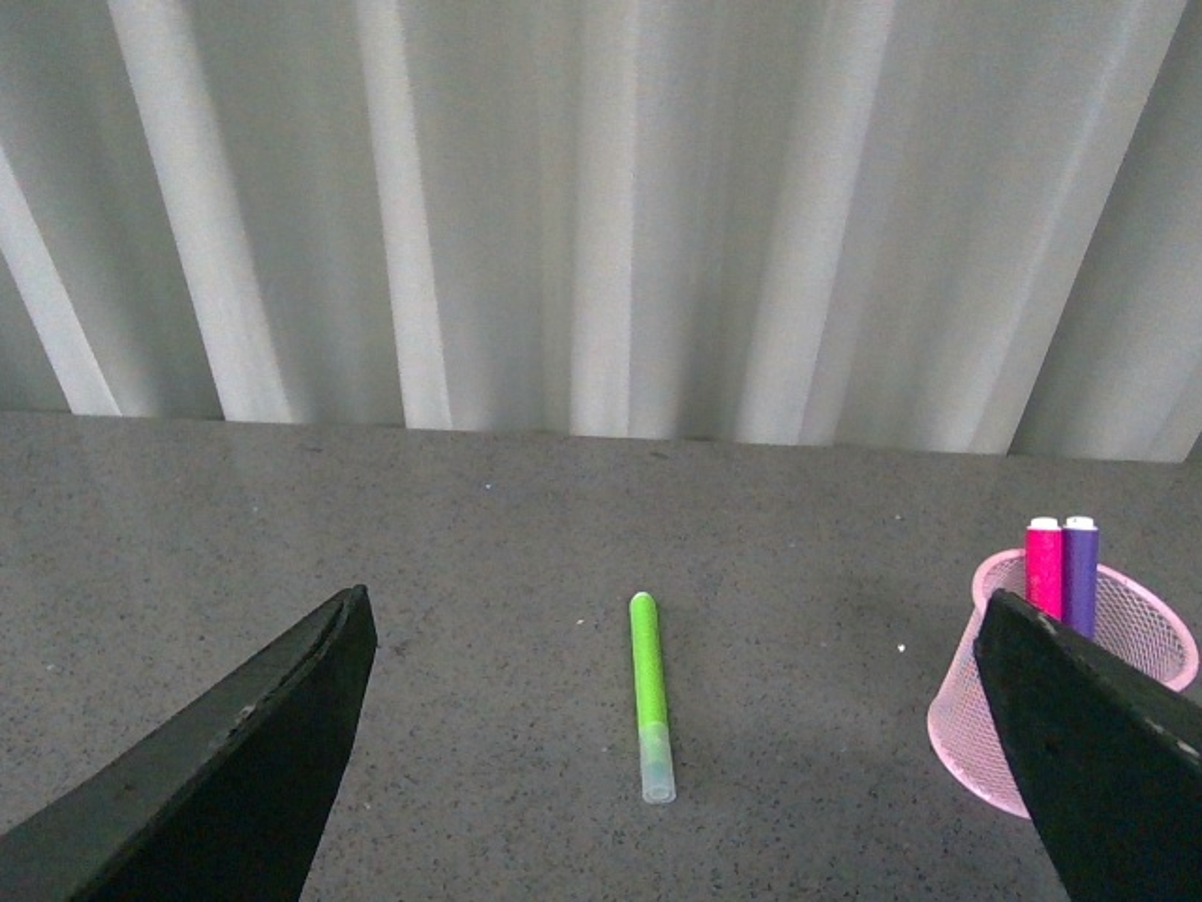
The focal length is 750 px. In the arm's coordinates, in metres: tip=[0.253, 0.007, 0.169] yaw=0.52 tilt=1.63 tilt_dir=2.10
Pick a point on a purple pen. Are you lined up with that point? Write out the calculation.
Purple pen: pixel (1078, 527)
Spot straight below the gripper: below the picture
Gap right in the picture ≈ 0.215 m
Gap up in the picture ≈ 0.213 m
Picture right, in the arm's axes = (cos(yaw), sin(yaw)) = (cos(0.52), sin(0.52)) = (0.868, 0.497)
Picture up, in the arm's axes = (-sin(yaw), cos(yaw)) = (-0.497, 0.868)
Move = gap right * picture right + gap up * picture up = 0.215 * (0.868, 0.497) + 0.213 * (-0.497, 0.868) = (0.081, 0.292) m
Goal = tip + move = (0.253, 0.007) + (0.081, 0.292) = (0.334, 0.299) m
Distance to move = sqrt(0.081^2 + 0.292^2) = 0.303 m
Lined up (within 0.02 m)? 0.303 >= 0.02, so no
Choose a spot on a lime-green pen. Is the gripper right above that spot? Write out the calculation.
Lime-green pen: pixel (645, 621)
Spot straight below the gripper: below the picture
Gap right in the picture ≈ 0.023 m
Gap up in the picture ≈ 0.278 m
Picture right, in the arm's axes = (cos(yaw), sin(yaw)) = (cos(0.52), sin(0.52)) = (0.868, 0.497)
Picture up, in the arm's axes = (-sin(yaw), cos(yaw)) = (-0.497, 0.868)
Move = gap right * picture right + gap up * picture up = 0.023 * (0.868, 0.497) + 0.278 * (-0.497, 0.868) = (-0.118, 0.253) m
Goal = tip + move = (0.253, 0.007) + (-0.118, 0.253) = (0.135, 0.260) m
Distance to move = sqrt((-0.118)^2 + 0.253^2) = 0.279 m
Lined up (within 0.02 m)? 0.279 >= 0.02, so no
